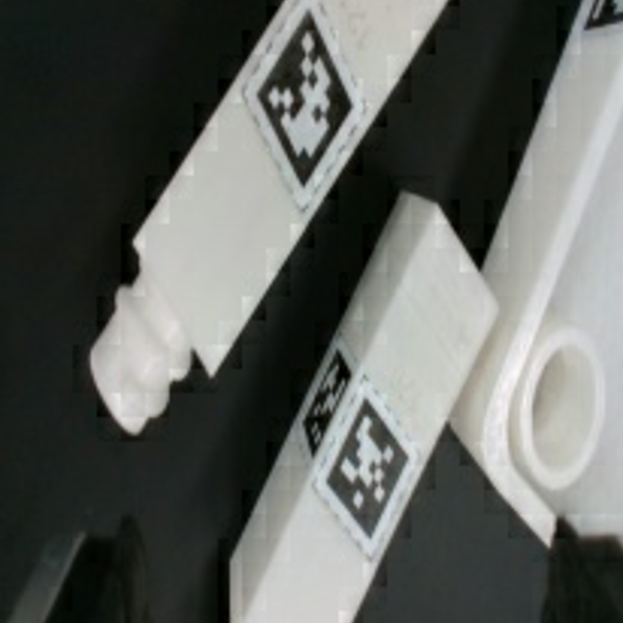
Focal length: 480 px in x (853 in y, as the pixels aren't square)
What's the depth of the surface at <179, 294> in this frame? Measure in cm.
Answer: About 13.5 centimeters.
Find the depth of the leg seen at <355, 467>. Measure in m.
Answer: That's 0.152 meters.
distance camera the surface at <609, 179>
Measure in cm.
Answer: Close to 19.1 centimeters.
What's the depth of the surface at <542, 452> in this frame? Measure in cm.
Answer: About 17.2 centimeters from the camera.
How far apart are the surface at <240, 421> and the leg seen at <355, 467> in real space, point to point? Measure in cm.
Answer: Around 4.6 centimeters, point to point.
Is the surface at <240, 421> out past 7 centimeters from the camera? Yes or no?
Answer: Yes
